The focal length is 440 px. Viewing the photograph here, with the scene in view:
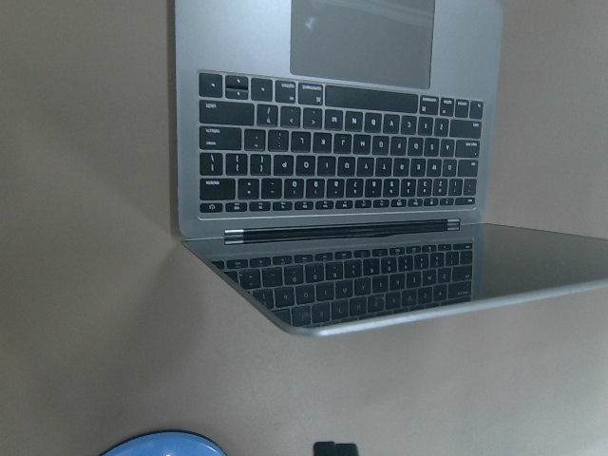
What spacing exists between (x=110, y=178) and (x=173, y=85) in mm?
78

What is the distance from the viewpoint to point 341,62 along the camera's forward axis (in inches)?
13.99

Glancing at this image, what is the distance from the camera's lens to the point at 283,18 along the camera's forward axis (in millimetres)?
330

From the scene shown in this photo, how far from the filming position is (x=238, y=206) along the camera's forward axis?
0.338m

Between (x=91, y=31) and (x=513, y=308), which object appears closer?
(x=91, y=31)

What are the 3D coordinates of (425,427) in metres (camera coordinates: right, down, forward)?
(0.130, 0.212, 0.476)

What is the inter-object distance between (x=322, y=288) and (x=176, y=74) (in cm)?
19.8

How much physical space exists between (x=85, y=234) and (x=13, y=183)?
0.173 feet

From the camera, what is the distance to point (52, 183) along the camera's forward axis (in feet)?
0.950

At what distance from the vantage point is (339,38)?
35.2cm

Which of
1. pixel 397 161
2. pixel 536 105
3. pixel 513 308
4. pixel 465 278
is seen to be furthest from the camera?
pixel 513 308

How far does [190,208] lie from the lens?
323mm

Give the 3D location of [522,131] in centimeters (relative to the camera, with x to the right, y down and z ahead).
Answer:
(23.1, -10.5, 46.6)

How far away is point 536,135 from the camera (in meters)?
0.476

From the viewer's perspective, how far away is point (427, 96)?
1.302ft

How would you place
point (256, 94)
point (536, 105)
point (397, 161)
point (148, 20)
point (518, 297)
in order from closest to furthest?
point (518, 297)
point (148, 20)
point (256, 94)
point (397, 161)
point (536, 105)

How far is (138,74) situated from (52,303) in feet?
0.547

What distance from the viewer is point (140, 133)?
1.008ft

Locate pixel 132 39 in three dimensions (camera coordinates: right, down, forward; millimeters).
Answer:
(-115, -128, 296)

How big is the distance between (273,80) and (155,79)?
85 millimetres

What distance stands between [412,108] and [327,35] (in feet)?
0.330

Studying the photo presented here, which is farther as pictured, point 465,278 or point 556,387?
point 556,387
